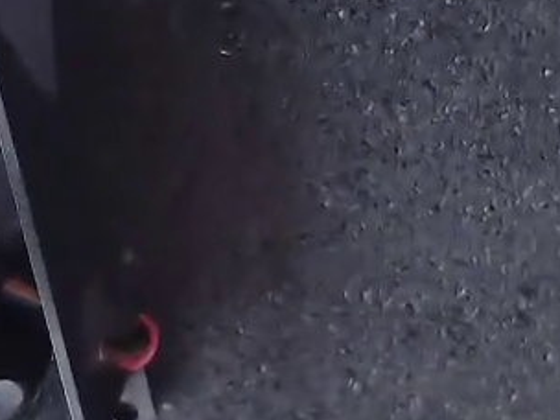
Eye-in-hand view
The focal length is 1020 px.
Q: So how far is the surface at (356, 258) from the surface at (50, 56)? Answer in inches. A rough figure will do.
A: 2 inches
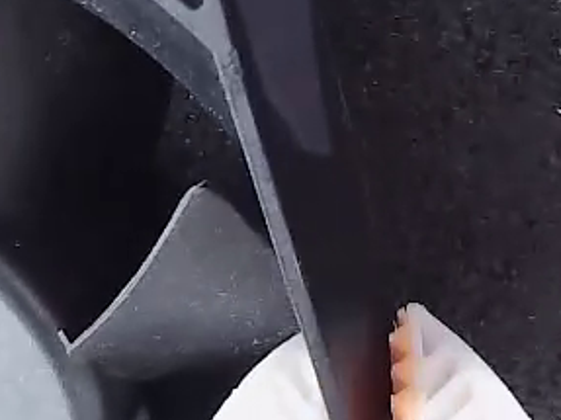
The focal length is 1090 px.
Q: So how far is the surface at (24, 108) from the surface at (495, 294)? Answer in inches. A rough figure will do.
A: 2 inches
